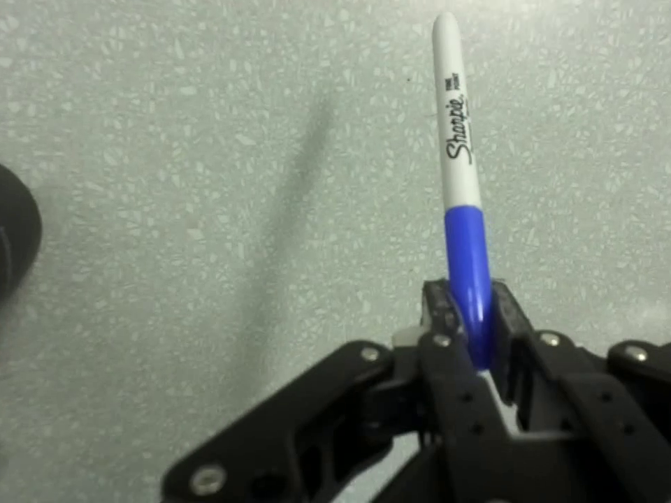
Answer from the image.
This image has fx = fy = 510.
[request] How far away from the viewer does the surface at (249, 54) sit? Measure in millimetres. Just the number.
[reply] 260
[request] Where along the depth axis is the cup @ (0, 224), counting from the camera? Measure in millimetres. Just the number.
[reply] 210
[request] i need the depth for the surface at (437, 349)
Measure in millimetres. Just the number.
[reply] 121
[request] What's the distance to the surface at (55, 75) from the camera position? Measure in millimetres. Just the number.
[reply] 252
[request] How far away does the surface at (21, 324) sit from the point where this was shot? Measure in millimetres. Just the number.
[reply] 282
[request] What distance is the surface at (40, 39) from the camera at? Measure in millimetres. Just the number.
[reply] 248
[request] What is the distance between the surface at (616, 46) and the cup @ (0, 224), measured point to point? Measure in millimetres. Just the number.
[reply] 316
